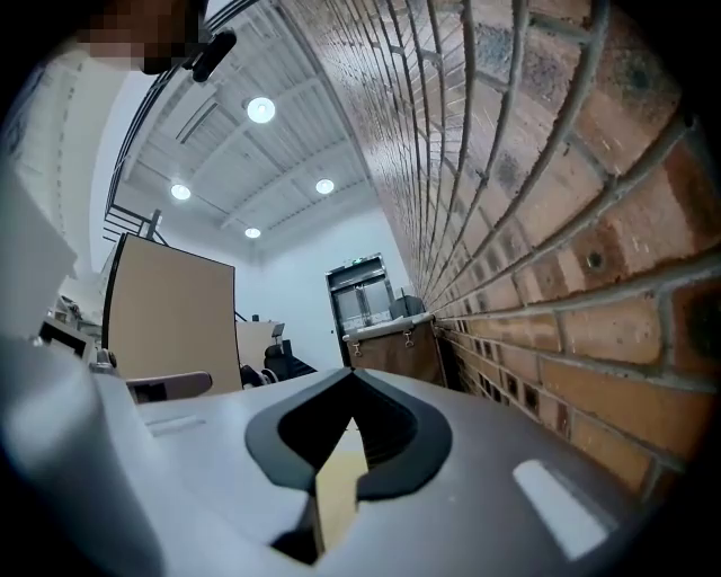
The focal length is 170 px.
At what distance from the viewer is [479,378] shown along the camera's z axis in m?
0.431

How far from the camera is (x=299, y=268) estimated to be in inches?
211.56

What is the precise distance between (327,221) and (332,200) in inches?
33.83

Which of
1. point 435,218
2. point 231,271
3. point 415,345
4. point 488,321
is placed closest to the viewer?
point 488,321

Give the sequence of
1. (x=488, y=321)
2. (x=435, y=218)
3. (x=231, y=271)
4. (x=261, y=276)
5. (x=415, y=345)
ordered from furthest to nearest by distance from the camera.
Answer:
(x=261, y=276)
(x=231, y=271)
(x=415, y=345)
(x=435, y=218)
(x=488, y=321)

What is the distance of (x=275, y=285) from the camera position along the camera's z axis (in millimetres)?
5509

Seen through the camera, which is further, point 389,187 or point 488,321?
point 389,187

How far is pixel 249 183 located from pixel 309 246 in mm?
2650

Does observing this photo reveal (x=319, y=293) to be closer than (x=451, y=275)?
No

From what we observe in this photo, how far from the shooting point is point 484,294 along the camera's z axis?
0.300m

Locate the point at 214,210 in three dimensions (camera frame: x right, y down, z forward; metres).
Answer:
(-4.561, -2.365, 4.129)

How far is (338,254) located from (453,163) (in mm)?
4947

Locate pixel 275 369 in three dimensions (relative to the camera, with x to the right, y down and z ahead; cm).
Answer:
(-104.2, 104.3, 185.8)

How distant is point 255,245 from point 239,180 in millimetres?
2885

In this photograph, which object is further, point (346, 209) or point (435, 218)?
point (346, 209)

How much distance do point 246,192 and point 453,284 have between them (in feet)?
19.169

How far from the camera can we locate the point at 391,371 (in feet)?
2.055

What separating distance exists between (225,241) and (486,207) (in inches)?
264.56

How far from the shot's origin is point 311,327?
491.4 centimetres

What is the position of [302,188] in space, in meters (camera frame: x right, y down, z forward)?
(-1.801, -3.055, 4.810)

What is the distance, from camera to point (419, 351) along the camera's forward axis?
2.005 ft

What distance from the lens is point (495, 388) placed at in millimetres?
312

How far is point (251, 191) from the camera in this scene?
13.724 ft
